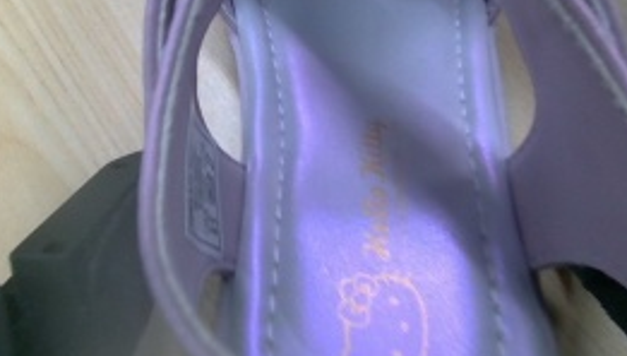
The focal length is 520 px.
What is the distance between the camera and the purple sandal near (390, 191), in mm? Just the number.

88

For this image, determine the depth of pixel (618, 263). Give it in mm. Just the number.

65

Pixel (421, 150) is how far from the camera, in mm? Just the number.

91

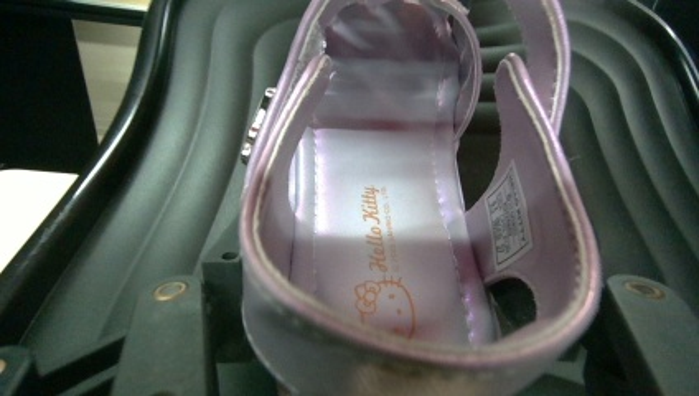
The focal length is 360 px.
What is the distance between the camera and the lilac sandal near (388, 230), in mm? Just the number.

96

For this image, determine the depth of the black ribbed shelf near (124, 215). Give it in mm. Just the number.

122

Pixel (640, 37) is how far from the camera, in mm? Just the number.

202

